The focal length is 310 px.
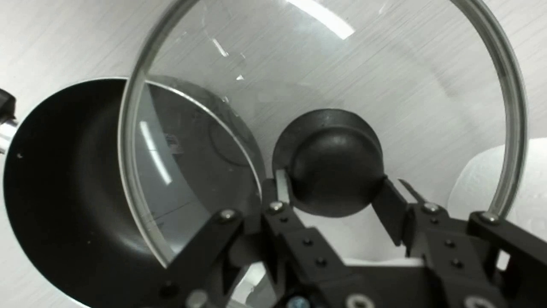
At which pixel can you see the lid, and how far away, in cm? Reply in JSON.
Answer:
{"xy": [337, 146], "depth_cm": 14.9}

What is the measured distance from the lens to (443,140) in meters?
0.372

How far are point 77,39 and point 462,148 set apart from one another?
465mm

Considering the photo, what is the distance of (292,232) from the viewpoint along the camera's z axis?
0.337 ft

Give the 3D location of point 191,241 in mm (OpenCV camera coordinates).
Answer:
(-27, 29, 103)

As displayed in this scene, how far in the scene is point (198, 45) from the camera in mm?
342

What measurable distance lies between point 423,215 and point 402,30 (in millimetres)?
277

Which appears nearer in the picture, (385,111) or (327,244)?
(327,244)

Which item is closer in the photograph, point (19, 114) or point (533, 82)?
point (533, 82)

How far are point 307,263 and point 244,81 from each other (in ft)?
0.975

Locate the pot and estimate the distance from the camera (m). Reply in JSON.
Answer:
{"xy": [72, 193], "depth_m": 0.374}

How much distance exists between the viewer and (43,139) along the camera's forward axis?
0.315 m

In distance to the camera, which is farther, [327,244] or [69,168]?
[69,168]

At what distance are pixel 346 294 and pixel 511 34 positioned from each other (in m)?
0.386

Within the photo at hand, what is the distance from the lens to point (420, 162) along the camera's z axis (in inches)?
15.03

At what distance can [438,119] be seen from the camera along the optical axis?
0.364m

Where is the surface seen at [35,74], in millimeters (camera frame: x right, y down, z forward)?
(-283, -96, 371)

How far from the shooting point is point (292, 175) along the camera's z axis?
0.156 meters

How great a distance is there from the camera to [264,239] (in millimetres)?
118
